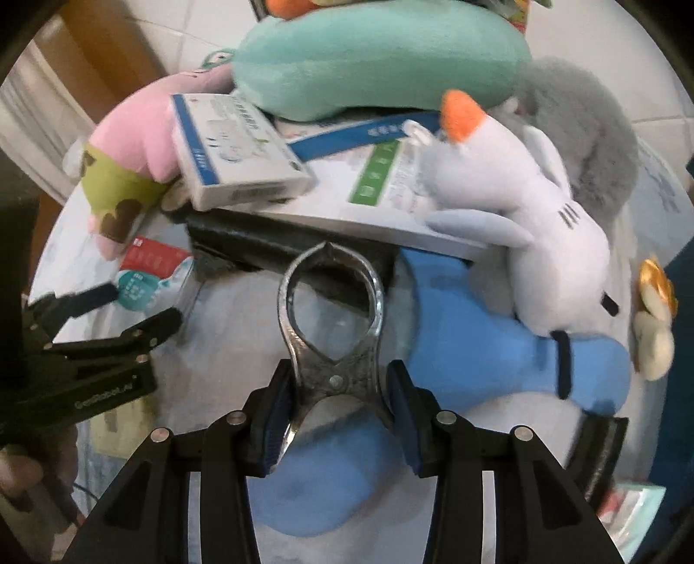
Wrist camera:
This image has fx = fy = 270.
### which one is more distant pixel (220, 290) or pixel (267, 423)
(a) pixel (267, 423)
(b) pixel (220, 290)
b

### Tell me the distance between pixel (220, 290) and pixel (267, 423).
(a) 11.7cm
(b) 22.7cm
(c) 6.1cm
a

### What's the z-distance of pixel (218, 488) from the camera?
(a) 9.0cm
(b) 4.6cm
b

### What's the depth of pixel (427, 422) in this frame?
(a) 7.3cm
(b) 4.4cm
a

### is pixel (511, 181) closer than 14cm to the camera
(a) Yes
(b) No
a

### Distance of pixel (199, 97) from the lens?
(a) 29.6cm
(b) 61.8cm
(c) 14.2cm
(d) 6.8cm
c

### Give the 3D distance separating pixel (427, 422) and pixel (465, 461). Report lengths in centimetres.
1.9cm

### how far is it pixel (218, 488) to pixel (511, 181)
(a) 13.5cm
(b) 19.8cm
(c) 9.1cm
a

